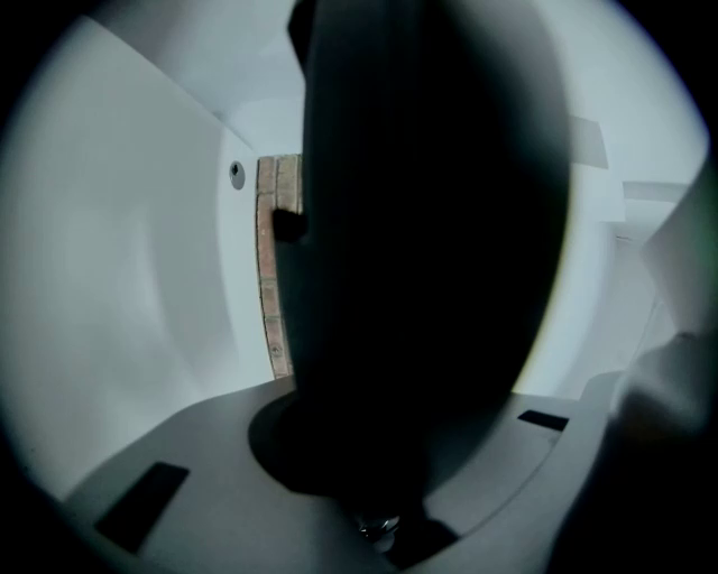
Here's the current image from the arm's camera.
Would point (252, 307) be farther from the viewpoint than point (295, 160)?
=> yes
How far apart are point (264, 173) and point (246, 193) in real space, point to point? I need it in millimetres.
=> 101mm
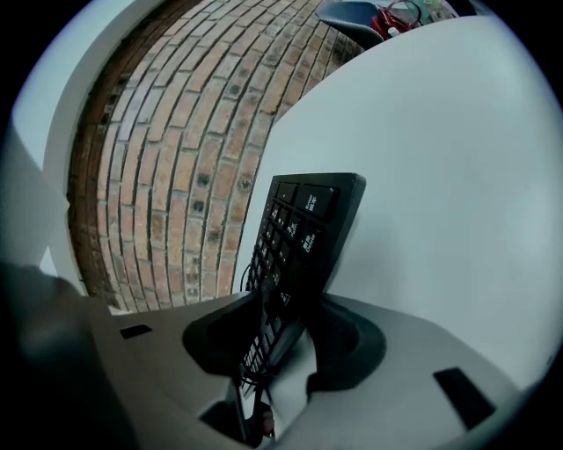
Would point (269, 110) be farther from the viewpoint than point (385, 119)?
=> yes
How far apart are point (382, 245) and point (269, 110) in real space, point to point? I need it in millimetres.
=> 547mm
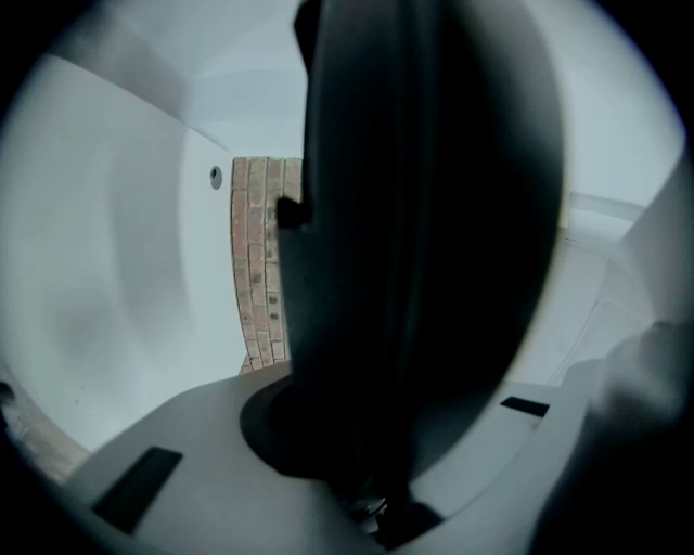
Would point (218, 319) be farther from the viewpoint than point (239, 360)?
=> no
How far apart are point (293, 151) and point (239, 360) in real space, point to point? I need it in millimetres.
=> 987mm
